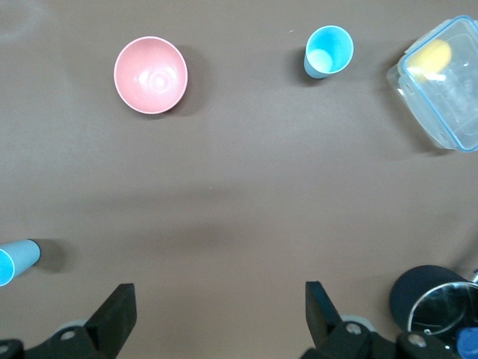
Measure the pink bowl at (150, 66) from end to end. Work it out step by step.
Actual size ~ 13.8 cm
Endpoints: (150, 37), (150, 113)
Size in the image = 113 - 37 = 76 px
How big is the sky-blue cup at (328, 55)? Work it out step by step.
Actual size ~ 9.1 cm
Endpoints: (328, 25), (328, 75)
Size in the image = 75 - 25 = 50 px
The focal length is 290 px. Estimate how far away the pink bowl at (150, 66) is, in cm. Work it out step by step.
Depth = focal length * actual size / size in the image = 290 * 13.8 / 76 = 52.7 cm
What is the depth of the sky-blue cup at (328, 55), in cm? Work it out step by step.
Depth = focal length * actual size / size in the image = 290 * 9.1 / 50 = 52.8 cm
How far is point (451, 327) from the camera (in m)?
0.568
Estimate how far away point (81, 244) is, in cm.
62.4
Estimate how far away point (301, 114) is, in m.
0.571
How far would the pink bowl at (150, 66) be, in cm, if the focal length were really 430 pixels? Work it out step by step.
Depth = focal length * actual size / size in the image = 430 * 13.8 / 76 = 78.1 cm
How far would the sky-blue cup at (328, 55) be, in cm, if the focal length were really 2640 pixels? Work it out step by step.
Depth = focal length * actual size / size in the image = 2640 * 9.1 / 50 = 480.5 cm
